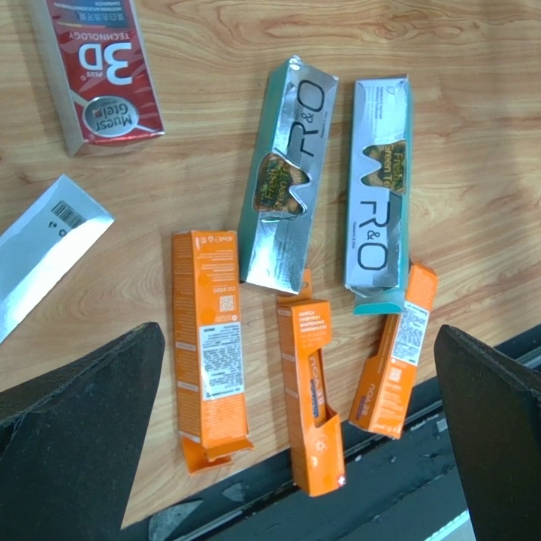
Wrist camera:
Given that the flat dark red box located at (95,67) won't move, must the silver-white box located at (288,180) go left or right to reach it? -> left
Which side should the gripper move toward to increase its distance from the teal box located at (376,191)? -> left
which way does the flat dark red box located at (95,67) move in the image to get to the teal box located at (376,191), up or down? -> down
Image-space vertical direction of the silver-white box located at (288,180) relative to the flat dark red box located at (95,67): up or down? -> down
